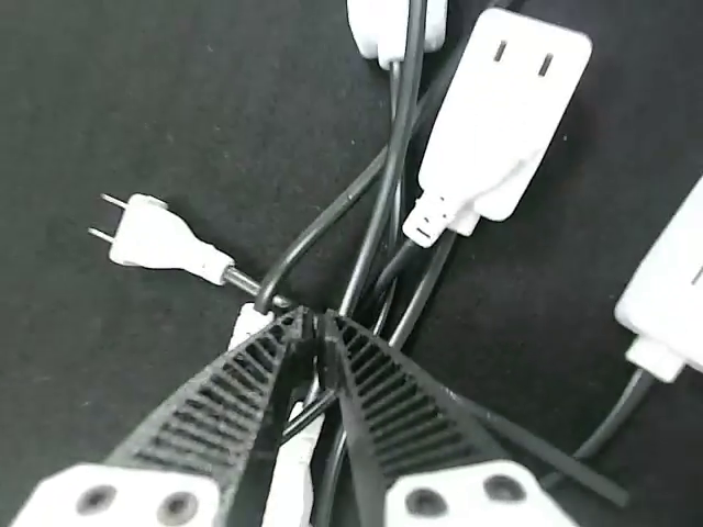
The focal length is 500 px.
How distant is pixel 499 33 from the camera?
0.449 ft

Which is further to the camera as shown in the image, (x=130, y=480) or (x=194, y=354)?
(x=194, y=354)

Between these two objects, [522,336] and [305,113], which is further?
[305,113]

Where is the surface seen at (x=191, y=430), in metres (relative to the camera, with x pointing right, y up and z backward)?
(-0.027, -0.031, -0.089)

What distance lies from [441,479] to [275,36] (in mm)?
149

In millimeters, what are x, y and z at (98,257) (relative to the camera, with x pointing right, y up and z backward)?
(-89, -1, -180)

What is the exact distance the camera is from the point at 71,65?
0.189m

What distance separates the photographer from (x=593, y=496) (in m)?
0.138

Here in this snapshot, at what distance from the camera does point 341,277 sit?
160 millimetres

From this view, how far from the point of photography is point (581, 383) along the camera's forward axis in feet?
0.461

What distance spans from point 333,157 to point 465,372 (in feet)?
0.259

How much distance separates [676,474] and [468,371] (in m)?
0.060

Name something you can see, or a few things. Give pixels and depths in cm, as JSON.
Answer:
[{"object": "white outlet socket", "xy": [500, 110], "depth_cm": 13.5}, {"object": "white two-prong plug", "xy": [155, 245], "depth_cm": 16.8}]

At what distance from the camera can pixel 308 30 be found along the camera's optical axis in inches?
6.63

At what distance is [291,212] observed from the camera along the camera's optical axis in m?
0.165

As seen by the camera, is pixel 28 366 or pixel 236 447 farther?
pixel 28 366

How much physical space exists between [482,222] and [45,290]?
0.515 ft

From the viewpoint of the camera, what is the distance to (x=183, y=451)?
0.085 metres
